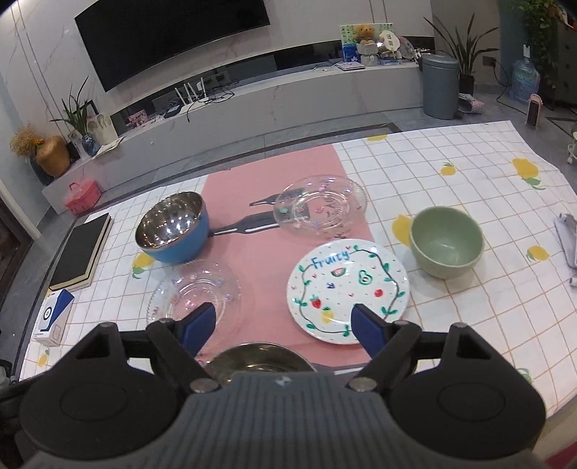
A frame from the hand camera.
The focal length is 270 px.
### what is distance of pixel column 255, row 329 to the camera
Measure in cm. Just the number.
31.0

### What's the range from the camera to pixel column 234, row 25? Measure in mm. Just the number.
1190

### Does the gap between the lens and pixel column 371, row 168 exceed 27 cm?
yes

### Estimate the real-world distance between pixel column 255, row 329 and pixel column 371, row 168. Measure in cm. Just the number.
34.8

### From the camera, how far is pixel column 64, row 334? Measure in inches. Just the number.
14.3

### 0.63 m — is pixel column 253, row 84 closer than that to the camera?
no

